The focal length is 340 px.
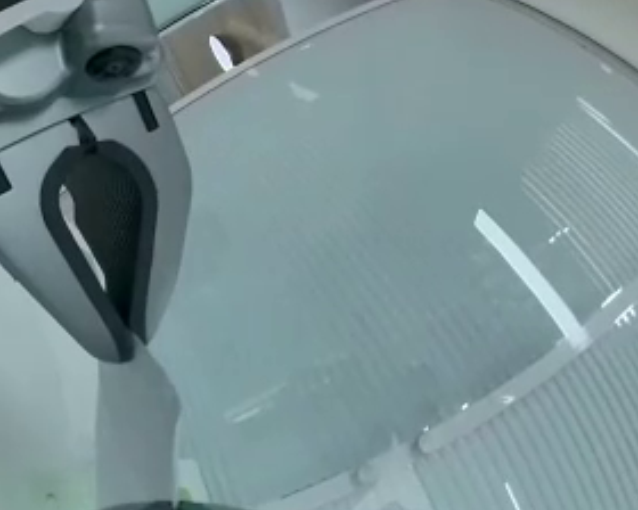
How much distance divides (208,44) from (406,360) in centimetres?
166.5

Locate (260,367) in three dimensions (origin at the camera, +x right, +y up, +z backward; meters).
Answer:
(-0.086, -0.181, -0.538)

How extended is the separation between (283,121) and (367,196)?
0.970 ft

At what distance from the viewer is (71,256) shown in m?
0.104

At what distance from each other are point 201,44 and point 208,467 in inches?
69.30

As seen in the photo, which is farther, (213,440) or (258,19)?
(258,19)

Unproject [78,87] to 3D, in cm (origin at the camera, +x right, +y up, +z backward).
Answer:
(-7.2, 6.1, -9.3)

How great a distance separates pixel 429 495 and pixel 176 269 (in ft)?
1.561

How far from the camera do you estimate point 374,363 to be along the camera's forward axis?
0.531 metres

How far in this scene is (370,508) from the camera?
41.8 centimetres

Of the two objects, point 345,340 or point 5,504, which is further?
point 345,340

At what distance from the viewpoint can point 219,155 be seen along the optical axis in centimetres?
80.1

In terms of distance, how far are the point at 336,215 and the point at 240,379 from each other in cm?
34.5

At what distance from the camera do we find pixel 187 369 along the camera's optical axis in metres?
0.541

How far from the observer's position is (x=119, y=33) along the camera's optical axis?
8.7cm

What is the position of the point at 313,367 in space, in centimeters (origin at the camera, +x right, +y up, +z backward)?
(-0.2, -17.3, -53.3)

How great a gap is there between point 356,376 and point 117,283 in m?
0.447

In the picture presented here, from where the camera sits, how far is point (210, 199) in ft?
2.416

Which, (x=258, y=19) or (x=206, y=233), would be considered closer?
(x=206, y=233)

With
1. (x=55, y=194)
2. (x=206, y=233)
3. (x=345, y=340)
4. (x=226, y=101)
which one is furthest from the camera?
(x=226, y=101)

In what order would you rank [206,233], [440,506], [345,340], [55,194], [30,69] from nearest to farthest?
[30,69], [55,194], [440,506], [345,340], [206,233]

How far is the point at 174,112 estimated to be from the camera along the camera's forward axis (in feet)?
3.034

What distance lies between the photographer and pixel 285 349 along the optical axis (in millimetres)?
551
